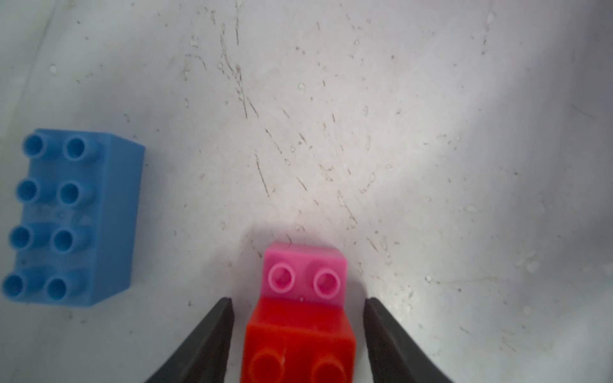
1. In 3D, how far are the fingertips from the blue brick located at x=71, y=240, in centimeters? Digits only.
9.4
2. Relative to the gripper's current aim, how far over and up or down is the pink brick located at x=305, y=272, in centimeters? Digits only. Count left and down as positive.
[-0.1, -2.4]
3. Where is the red lego brick located at x=298, y=337 left-right relative to the gripper fingers, and how far, in centimeters? Digits only. Use signs: + is left.
+0.1
